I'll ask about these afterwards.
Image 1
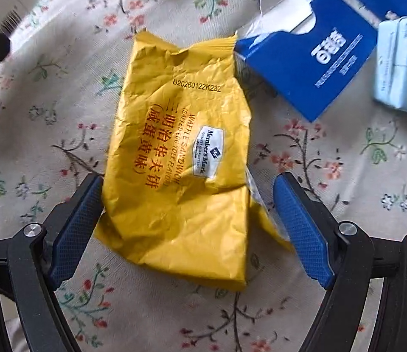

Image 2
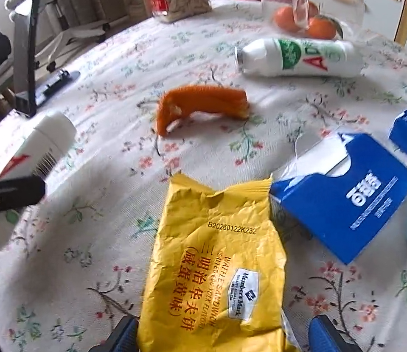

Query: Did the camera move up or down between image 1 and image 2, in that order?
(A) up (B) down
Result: (A) up
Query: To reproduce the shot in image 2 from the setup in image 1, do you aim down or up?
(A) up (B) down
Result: (A) up
